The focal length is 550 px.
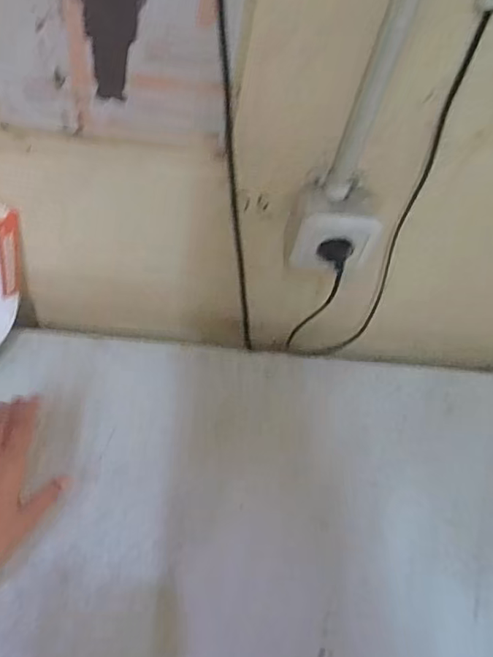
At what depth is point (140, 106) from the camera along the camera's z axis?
47.5cm

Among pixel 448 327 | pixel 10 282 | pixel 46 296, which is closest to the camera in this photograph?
pixel 10 282

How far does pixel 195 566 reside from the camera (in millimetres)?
533

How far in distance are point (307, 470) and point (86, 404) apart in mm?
252

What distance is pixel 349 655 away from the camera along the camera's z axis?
1.708 feet

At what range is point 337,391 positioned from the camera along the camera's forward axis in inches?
26.70

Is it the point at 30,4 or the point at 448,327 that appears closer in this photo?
the point at 30,4

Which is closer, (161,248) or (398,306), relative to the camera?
(161,248)

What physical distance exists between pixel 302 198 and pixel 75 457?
1.170 feet

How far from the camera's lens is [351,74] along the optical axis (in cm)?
46.8

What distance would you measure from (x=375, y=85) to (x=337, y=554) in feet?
1.440

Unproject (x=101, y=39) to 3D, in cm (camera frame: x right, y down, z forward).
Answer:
(-11.9, -23.6, 42.8)

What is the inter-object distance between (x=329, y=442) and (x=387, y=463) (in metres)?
0.065

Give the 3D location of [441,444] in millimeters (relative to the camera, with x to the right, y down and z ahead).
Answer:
(217, 129, 658)

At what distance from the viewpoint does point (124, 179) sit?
54.6 cm

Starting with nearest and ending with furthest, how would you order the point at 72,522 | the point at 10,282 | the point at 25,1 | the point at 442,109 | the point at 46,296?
the point at 25,1
the point at 442,109
the point at 72,522
the point at 10,282
the point at 46,296

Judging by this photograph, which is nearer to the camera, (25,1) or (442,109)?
(25,1)

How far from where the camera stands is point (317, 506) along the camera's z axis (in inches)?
23.32

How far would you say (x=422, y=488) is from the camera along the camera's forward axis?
2.035 ft

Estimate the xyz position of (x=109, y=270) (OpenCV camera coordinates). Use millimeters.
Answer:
(-171, -73, 665)

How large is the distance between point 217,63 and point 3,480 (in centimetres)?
35.8

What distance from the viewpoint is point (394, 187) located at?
21.40 inches

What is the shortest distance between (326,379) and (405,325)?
0.486 ft
